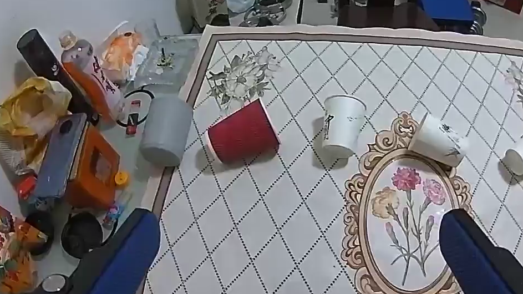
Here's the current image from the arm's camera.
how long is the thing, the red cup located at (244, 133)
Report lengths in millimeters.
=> 118mm
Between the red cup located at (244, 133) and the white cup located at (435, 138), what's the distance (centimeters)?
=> 30.6cm
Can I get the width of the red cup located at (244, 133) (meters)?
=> 0.078m
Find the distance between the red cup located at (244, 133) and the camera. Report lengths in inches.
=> 21.3in
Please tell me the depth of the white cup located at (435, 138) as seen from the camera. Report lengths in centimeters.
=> 51.0cm
